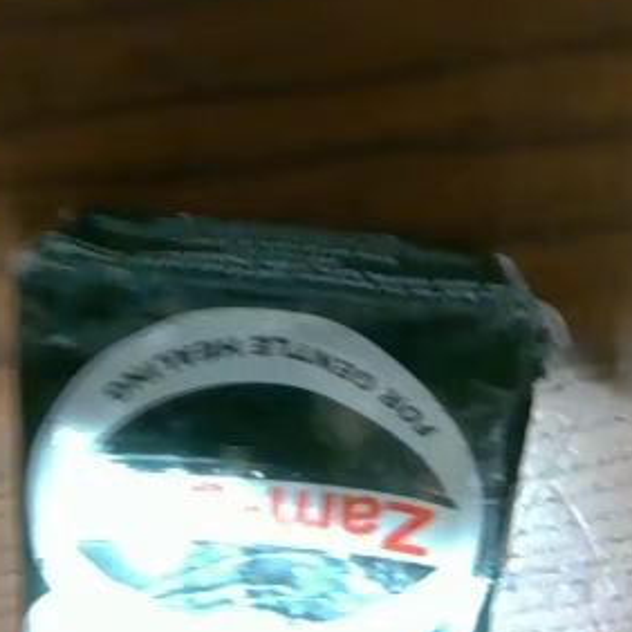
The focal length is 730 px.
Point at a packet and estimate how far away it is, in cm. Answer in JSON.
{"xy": [279, 375], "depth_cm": 8.4}
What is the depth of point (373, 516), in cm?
8.7
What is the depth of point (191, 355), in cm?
8.4
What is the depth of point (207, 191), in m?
0.105
